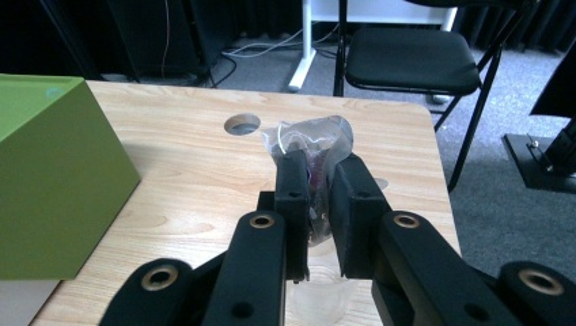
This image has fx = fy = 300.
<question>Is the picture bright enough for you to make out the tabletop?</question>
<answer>Yes, the tabletop is well lit and easy to make out.</answer>
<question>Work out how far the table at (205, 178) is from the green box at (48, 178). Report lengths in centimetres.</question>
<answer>around 14.4cm</answer>
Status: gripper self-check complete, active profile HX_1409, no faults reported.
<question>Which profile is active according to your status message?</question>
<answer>The active profile is HX_1409.</answer>
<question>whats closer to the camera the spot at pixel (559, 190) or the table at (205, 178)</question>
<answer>the table at (205, 178)</answer>
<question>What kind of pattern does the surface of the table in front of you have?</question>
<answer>A light wood grain</answer>
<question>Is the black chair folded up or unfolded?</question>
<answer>Unfolded</answer>
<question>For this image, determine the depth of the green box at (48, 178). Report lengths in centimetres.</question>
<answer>around 22.4cm</answer>
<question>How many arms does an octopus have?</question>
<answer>An octopus has eight arms.</answer>
